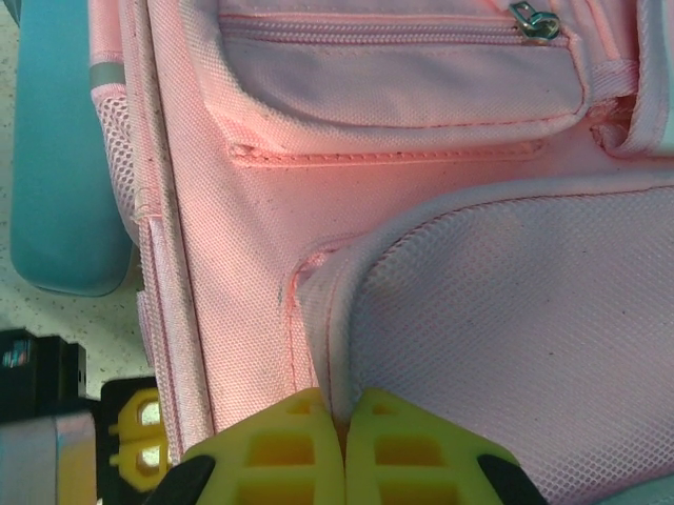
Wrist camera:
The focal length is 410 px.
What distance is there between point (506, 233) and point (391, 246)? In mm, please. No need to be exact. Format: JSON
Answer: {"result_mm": 30}
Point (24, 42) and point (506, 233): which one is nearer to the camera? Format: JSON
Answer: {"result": "point (506, 233)"}
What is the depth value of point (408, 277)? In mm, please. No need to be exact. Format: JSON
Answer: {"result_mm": 90}
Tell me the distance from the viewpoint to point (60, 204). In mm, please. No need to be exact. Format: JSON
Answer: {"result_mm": 213}
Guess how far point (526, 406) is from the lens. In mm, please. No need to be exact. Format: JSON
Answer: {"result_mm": 99}
